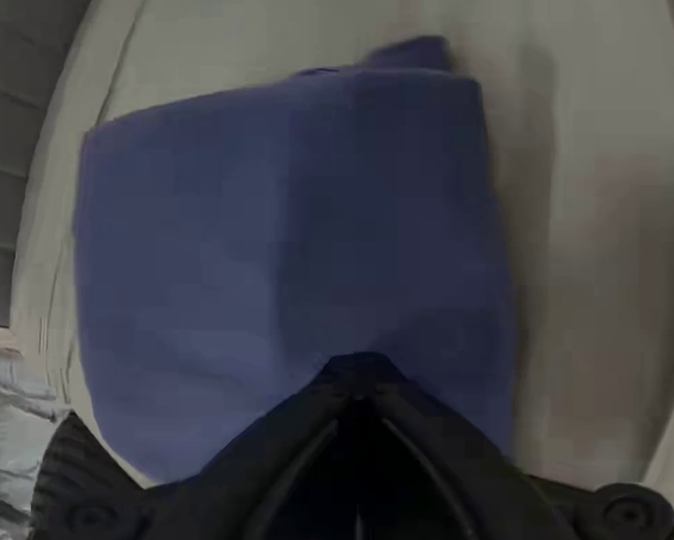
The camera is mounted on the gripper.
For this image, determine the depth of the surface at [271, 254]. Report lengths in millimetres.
That's 101 millimetres.

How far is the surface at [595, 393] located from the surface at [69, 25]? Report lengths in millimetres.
I'd say 1128 millimetres.

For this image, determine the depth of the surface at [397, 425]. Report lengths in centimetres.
The camera is 7.9 centimetres from the surface at [397, 425].

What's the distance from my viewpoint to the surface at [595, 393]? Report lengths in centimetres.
Its depth is about 8.9 centimetres.

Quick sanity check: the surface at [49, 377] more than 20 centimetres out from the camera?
Yes

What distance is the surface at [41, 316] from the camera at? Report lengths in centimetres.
Approximately 41.2 centimetres.

